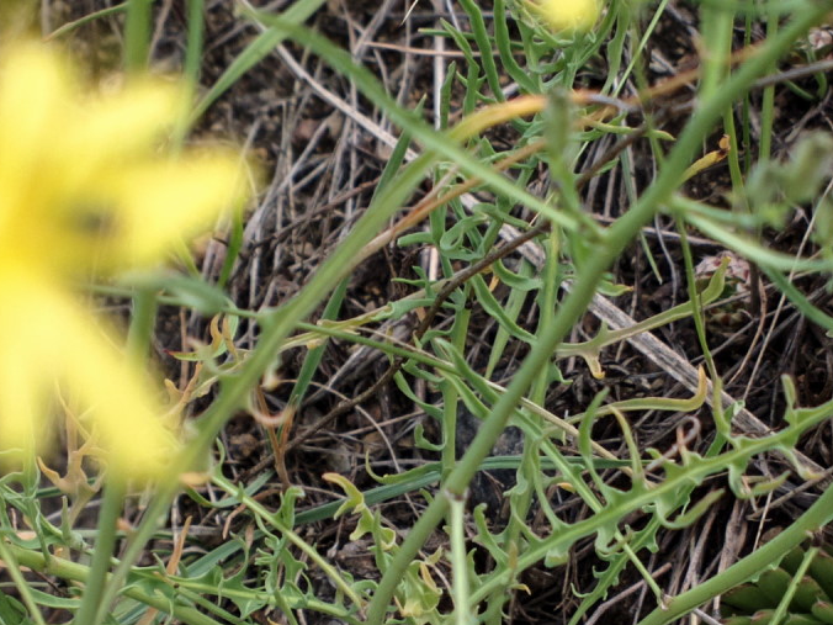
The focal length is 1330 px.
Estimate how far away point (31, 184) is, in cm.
8.6
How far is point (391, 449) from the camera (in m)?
0.248
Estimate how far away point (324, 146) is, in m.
0.284
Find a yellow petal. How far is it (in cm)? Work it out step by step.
Location: (115, 400)
Edge pixels: (68, 307), (159, 476)
Apparent size = sqrt((159 - 68)^2 + (476 - 307)^2) = 192 px
Physical size: about 1.2 cm
Depth = focal length * physical size / apparent size = 1330 * 1.2 / 192 = 8.3 cm
